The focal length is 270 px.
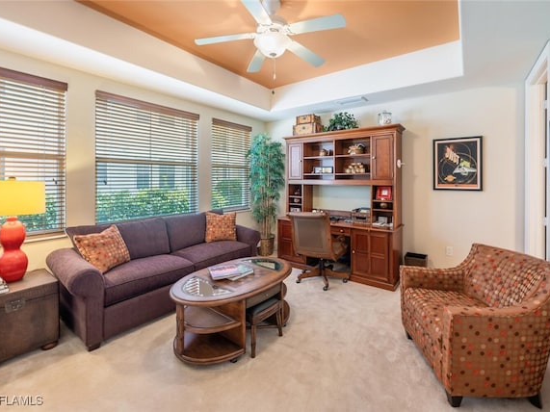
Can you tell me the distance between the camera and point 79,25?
2476 mm

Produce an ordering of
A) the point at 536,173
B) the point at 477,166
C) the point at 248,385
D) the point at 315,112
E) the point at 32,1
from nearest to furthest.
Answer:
the point at 248,385, the point at 32,1, the point at 536,173, the point at 477,166, the point at 315,112

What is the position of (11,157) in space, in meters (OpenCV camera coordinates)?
(-2.48, -0.46, 2.62)

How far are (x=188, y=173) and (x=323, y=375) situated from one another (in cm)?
329

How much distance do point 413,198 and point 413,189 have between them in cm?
14

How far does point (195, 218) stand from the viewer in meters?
3.86

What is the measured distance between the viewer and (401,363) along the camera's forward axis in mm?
1993

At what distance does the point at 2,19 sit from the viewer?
211cm

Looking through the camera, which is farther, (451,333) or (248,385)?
(248,385)

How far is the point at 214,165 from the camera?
4.51m

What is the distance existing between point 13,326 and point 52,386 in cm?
63

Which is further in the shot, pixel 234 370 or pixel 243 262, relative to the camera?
pixel 243 262

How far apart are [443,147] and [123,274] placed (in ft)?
13.3

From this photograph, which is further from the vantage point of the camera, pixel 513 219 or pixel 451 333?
pixel 513 219

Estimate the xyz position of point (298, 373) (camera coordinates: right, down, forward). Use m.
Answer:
(0.17, 1.20, 1.92)

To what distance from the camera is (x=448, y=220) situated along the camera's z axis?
3.59 metres

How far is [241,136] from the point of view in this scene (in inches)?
195

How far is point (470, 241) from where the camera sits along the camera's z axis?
3452mm

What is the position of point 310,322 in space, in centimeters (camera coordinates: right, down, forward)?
(35, 114, 261)

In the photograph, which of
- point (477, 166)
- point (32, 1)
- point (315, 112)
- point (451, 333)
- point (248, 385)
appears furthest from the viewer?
point (315, 112)

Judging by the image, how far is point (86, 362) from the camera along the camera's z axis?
2096mm

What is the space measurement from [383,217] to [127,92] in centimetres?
375

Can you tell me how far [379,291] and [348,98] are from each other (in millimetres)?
2686
